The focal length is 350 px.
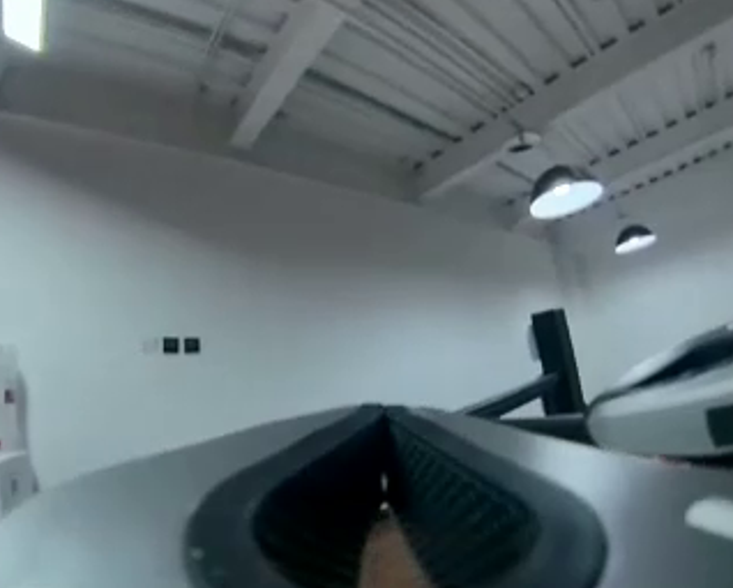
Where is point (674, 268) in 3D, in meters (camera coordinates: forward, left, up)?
(3.868, -4.257, 0.223)

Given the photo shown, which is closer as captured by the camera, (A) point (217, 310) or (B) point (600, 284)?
(A) point (217, 310)

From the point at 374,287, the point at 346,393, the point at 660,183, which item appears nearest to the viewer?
the point at 346,393

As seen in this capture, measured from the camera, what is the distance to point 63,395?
1.311 m

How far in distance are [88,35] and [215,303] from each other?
1.661 meters

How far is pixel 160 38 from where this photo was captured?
4.559 feet

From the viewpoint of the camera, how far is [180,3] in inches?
48.42

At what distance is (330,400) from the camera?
2205mm

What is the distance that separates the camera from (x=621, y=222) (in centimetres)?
444.8

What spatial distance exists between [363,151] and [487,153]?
1042mm

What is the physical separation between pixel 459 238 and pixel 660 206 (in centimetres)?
332.0

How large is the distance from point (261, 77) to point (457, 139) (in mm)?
1776

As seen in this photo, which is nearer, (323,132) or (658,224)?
(323,132)

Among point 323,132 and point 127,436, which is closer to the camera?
point 127,436

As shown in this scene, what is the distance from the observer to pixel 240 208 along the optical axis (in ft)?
6.783

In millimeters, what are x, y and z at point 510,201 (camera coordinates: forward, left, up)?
(4336, -1946, 1211)

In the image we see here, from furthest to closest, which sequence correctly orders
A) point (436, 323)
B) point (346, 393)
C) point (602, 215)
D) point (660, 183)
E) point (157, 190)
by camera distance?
point (602, 215) → point (660, 183) → point (436, 323) → point (346, 393) → point (157, 190)

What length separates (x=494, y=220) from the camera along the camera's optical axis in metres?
4.085

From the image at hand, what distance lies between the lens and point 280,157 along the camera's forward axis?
2.289 metres

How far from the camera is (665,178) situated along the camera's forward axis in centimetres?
386.4

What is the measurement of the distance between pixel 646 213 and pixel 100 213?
612.1 centimetres

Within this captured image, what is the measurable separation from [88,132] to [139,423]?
5.245 ft

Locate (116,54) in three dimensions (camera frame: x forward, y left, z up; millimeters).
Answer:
(1408, 1425, 1300)
